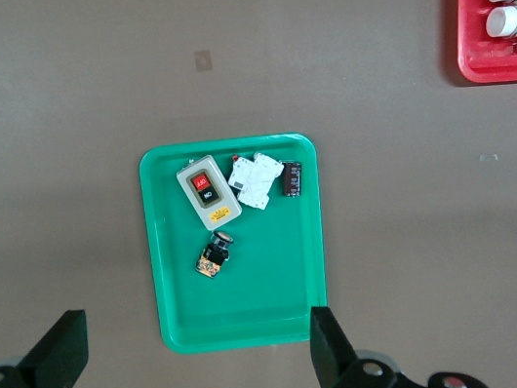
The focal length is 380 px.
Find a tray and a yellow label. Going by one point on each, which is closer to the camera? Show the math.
Tray: at (257, 304), depth ≈ 61.7 cm
Yellow label: at (222, 212), depth ≈ 54.6 cm
Depths: 54.6 < 61.7
Answer: yellow label
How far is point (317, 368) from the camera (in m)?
0.14
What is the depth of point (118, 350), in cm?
62.4
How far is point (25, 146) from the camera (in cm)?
57.4
